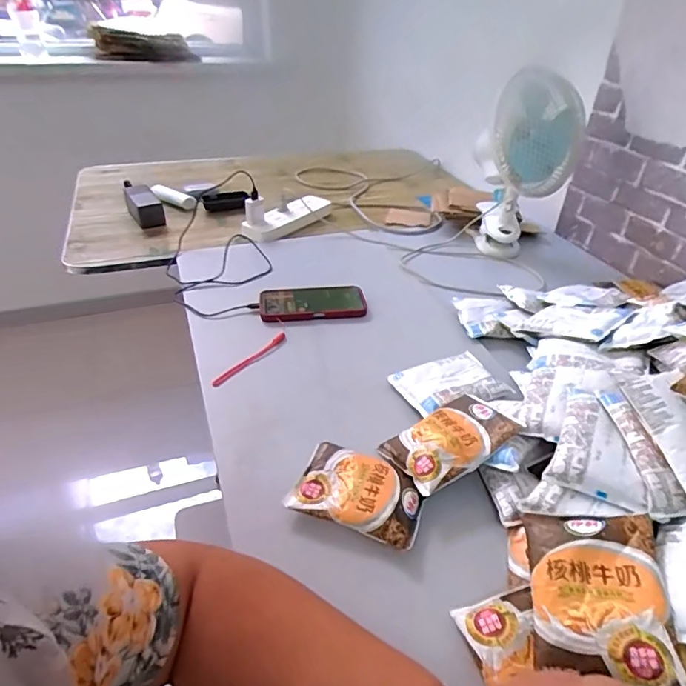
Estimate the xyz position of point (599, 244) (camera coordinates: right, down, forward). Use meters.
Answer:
(0.526, -0.201, 1.009)

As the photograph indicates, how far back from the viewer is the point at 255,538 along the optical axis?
0.466m

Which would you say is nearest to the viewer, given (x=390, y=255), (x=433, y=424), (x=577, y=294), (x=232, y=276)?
(x=433, y=424)

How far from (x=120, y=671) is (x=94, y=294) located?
2.189 m

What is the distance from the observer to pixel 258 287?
845 mm

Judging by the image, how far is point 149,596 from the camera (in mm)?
305

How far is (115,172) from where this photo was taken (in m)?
1.423

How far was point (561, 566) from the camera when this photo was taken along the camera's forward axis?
386 millimetres

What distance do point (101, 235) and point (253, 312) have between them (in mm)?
507

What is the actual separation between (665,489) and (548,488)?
0.090 m

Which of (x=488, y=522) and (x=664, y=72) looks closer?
(x=488, y=522)

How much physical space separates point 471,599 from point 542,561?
0.068 meters

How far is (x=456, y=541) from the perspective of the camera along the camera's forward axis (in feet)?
1.504

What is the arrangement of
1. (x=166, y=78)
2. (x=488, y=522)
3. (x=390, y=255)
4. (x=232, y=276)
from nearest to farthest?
(x=488, y=522)
(x=232, y=276)
(x=390, y=255)
(x=166, y=78)

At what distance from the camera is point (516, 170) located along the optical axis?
89.7cm

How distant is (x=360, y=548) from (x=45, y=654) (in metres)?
0.269

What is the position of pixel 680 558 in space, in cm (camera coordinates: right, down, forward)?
(25.7, 16.4, 37.5)

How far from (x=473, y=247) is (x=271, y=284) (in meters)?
0.433

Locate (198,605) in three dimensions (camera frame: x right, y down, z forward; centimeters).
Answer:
(-9.7, 17.6, 32.9)

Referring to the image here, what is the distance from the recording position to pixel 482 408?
0.542 meters

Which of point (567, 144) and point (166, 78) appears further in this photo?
point (166, 78)

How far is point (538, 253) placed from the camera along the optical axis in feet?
3.344

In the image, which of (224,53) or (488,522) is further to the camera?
(224,53)
